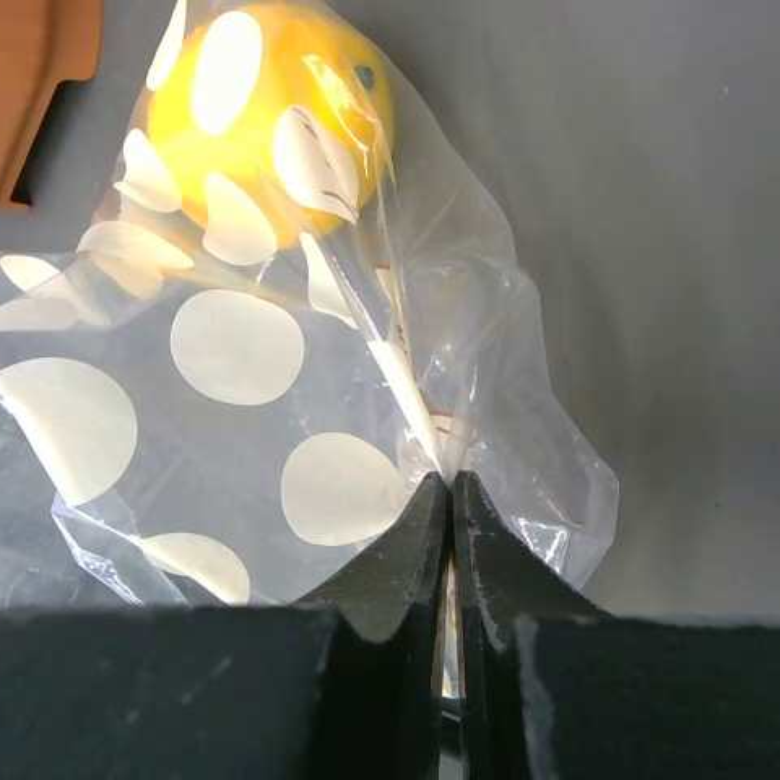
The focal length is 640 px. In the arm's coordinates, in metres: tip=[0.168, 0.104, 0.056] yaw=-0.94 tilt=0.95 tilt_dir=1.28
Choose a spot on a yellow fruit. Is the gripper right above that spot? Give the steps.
Yellow fruit: at (275, 101)
Going straight down, the gripper lands at: (518, 459)
Error right in the picture ≈ -0.049 m
Error up in the picture ≈ 0.090 m
Picture right, in the arm's axes = (cos(yaw), sin(yaw)) = (cos(-0.94), sin(-0.94)) = (0.590, -0.808)
Picture up, in the arm's axes = (-sin(yaw), cos(yaw)) = (0.808, 0.590)
Move = error right × picture right + error up × picture up = -0.049 × (0.590, -0.808) + 0.090 × (0.808, 0.590) = (0.044, 0.093) m
New position = tip + move = (0.168, 0.104) + (0.044, 0.093) = (0.212, 0.197) m
Length of the move = √(0.044² + 0.093²) = 0.103 m
Lined up (within 0.02 m)? 0.103 ≥ 0.02, so no
